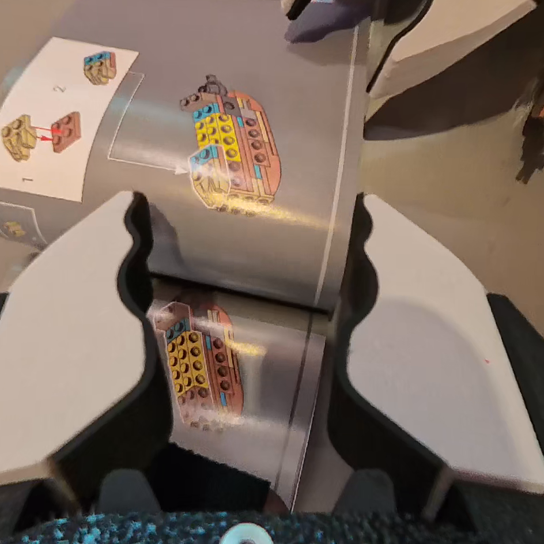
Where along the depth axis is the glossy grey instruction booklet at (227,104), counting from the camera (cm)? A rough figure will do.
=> 15 cm
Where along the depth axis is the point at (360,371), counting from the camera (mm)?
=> 76 mm
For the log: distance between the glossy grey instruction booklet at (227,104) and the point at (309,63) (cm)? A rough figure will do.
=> 4 cm
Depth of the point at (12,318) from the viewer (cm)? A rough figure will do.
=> 8 cm
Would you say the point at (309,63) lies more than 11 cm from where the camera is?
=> yes
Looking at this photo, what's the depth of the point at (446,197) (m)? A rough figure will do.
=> 0.20 m
